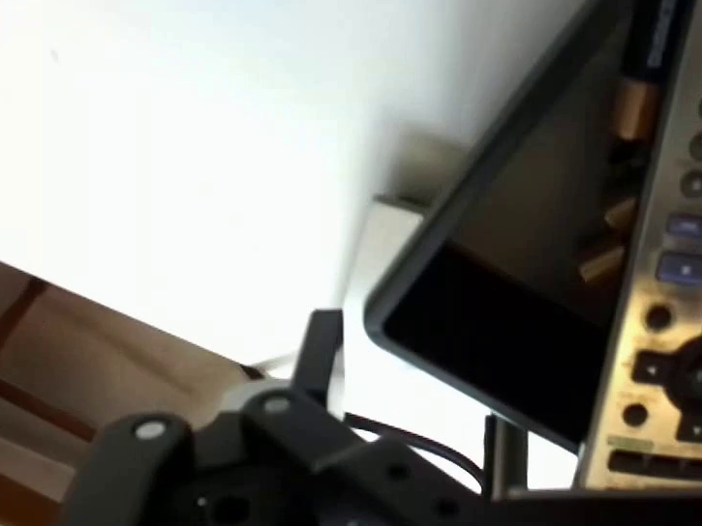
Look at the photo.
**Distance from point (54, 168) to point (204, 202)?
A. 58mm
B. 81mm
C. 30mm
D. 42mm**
A

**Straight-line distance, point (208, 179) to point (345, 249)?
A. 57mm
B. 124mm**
A

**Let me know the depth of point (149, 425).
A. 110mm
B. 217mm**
A

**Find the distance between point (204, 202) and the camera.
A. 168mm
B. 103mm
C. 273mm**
C

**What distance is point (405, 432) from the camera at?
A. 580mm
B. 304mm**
B

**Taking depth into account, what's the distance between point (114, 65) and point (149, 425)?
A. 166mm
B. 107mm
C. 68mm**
A

